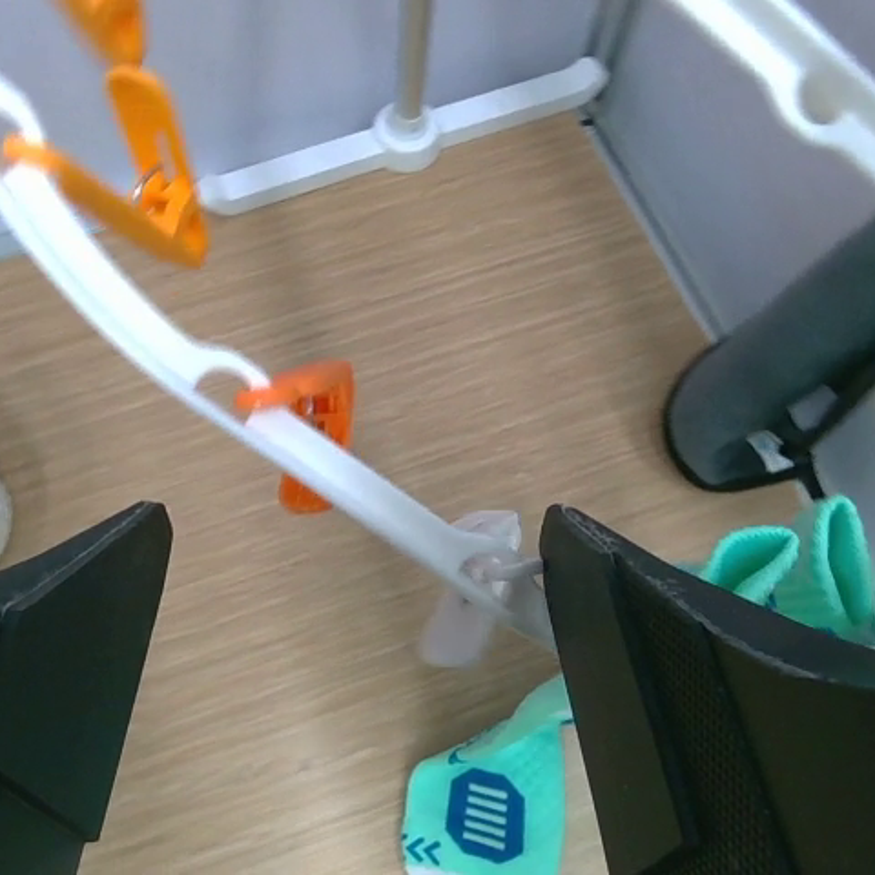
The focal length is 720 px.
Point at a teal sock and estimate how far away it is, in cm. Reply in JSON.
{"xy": [483, 801], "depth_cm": 42.4}
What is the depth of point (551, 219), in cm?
59.8
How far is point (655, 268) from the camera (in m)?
0.578
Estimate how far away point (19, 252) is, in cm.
60.8
